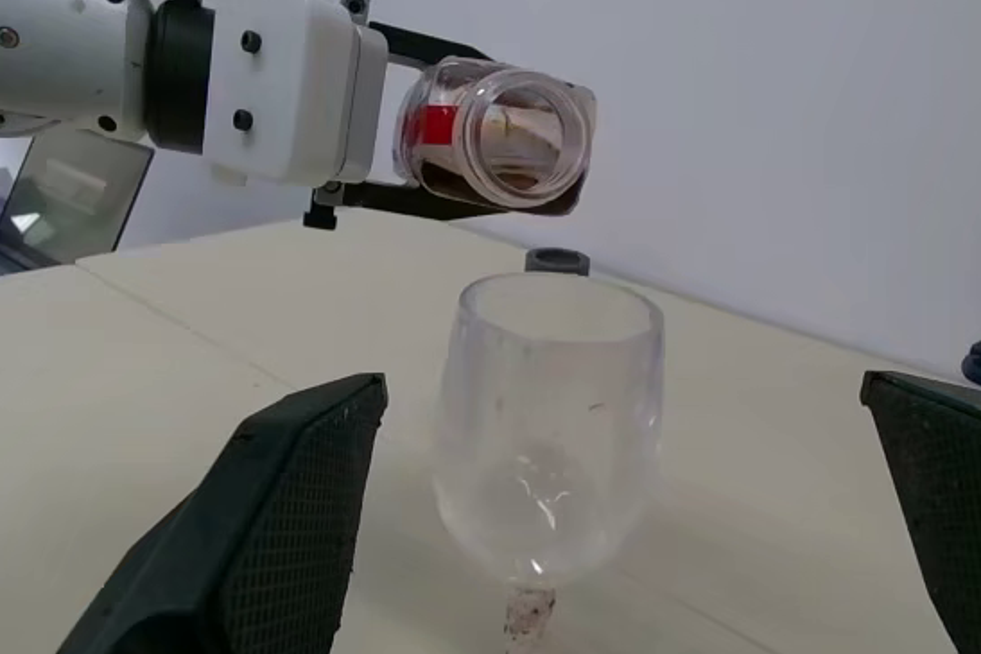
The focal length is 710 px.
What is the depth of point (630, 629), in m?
0.306
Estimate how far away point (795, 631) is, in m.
0.309
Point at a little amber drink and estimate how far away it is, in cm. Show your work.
Location: (460, 180)
Endpoints: (400, 112), (588, 159)
Apparent size = √((588 − 400)² + (159 − 112)²) = 194 px
Physical size ≈ 5.9 cm
Depth = focal length × physical size / apparent size = 710 × 5.9 / 194 = 21.6 cm
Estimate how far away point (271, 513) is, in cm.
6.6
